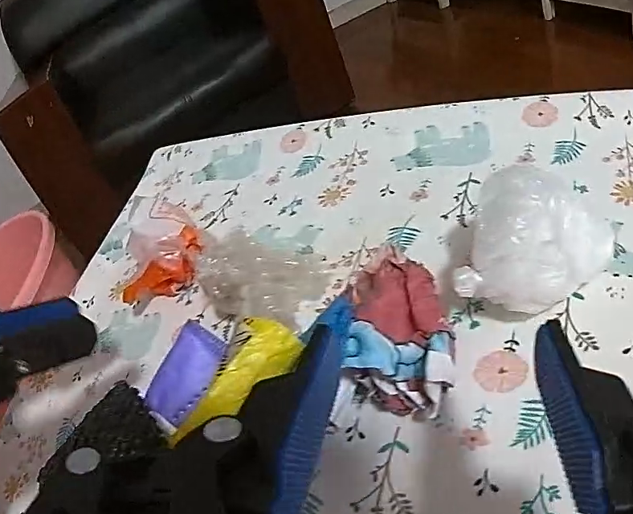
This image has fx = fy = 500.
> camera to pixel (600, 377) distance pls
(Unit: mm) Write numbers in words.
eighty-six millimetres
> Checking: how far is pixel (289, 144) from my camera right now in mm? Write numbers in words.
three hundred seventy-four millimetres
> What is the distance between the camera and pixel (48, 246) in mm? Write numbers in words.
three hundred sixty-nine millimetres
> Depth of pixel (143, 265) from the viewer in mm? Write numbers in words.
two hundred ninety-eight millimetres
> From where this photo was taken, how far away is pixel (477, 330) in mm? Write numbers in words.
two hundred fourteen millimetres
